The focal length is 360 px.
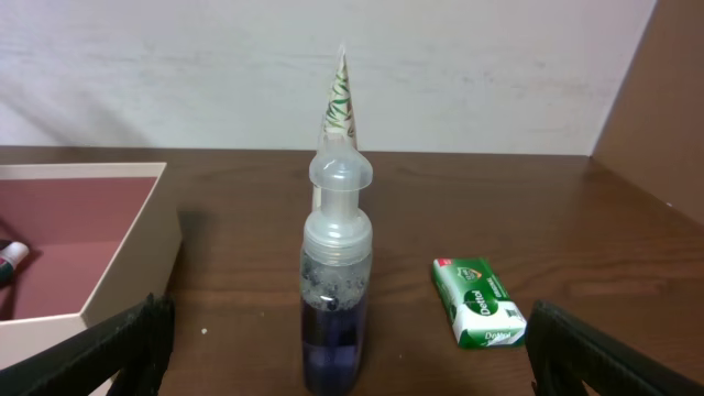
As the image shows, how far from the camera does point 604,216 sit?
489mm

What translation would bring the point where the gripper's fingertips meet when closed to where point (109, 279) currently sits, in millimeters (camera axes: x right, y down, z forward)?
(-142, 15, 116)

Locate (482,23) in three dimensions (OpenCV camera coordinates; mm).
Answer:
(202, -261, 535)

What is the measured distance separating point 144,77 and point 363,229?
1.626ft

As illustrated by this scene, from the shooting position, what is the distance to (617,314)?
33.1 cm

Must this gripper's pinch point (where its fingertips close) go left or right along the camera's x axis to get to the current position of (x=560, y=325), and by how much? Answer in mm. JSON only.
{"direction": "right", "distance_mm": 49}

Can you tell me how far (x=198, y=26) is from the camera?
0.497m

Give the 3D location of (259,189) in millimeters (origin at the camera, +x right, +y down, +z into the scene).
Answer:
(-123, -9, 491)

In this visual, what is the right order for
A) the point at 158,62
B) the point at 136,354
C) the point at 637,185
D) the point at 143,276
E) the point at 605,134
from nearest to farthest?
1. the point at 136,354
2. the point at 143,276
3. the point at 158,62
4. the point at 637,185
5. the point at 605,134

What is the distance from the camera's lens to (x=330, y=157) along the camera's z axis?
0.173 m

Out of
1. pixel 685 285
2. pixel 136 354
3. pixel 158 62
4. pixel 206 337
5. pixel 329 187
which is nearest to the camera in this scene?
pixel 136 354

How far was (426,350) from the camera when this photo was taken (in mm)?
286

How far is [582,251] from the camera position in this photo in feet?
1.359

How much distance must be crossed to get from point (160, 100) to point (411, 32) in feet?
1.303

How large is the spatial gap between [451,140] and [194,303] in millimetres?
492

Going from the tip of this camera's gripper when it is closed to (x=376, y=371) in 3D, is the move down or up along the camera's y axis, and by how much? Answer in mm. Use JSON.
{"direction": "down", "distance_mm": 96}

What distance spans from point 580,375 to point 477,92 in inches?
22.95

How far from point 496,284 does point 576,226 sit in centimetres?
22.6

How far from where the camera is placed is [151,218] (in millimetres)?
284

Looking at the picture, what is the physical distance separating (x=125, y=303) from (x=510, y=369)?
0.927ft

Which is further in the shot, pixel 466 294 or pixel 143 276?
pixel 466 294

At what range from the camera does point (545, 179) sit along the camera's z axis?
0.578m

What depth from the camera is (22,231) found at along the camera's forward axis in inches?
13.69

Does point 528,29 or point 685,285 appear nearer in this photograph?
point 685,285

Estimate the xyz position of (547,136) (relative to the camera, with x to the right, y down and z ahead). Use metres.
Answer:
(0.364, -0.109, 0.651)

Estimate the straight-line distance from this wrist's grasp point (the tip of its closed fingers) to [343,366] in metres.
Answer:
0.157

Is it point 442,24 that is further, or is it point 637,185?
point 637,185
